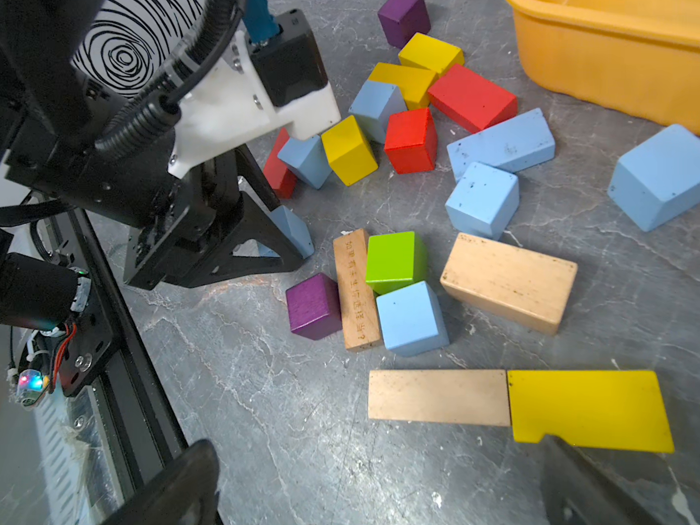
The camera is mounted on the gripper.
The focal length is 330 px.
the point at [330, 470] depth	0.199 meters.
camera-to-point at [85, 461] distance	0.294 meters.
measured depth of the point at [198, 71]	0.119 meters.
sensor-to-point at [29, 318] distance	0.338 meters.
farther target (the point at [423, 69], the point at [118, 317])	The point at [118, 317].
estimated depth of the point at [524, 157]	0.194 meters.
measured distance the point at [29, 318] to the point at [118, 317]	0.073 meters.
